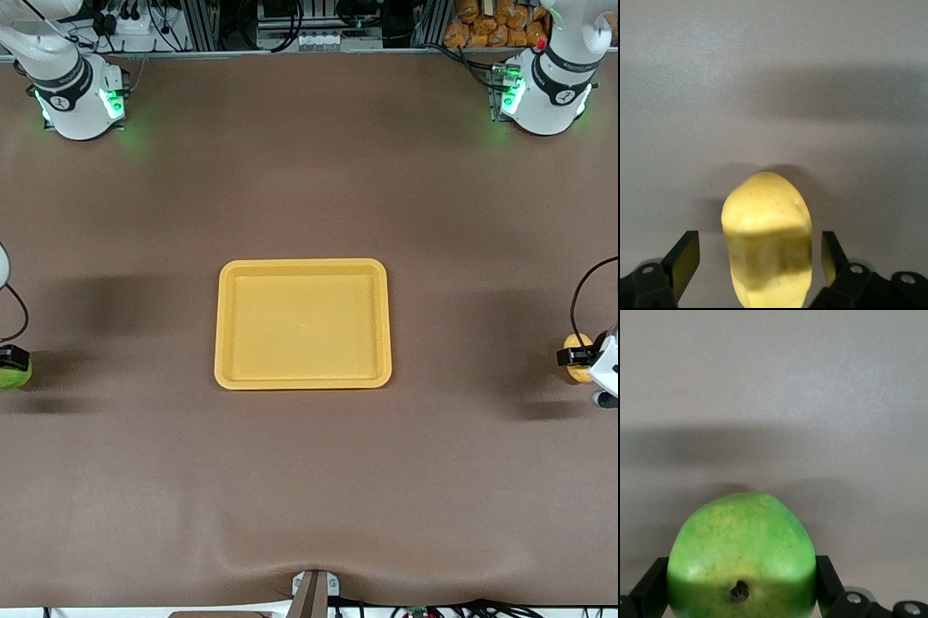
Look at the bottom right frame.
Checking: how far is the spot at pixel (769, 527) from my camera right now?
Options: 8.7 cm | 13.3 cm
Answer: 13.3 cm
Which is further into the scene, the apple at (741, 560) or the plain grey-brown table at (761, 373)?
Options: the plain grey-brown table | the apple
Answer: the plain grey-brown table
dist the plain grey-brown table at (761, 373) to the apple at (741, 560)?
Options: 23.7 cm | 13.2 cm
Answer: 13.2 cm
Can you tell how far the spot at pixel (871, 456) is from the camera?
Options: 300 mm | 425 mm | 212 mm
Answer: 212 mm
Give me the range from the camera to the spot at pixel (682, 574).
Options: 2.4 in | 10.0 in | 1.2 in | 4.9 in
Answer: 4.9 in
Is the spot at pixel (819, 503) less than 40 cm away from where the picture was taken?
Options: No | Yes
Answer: Yes
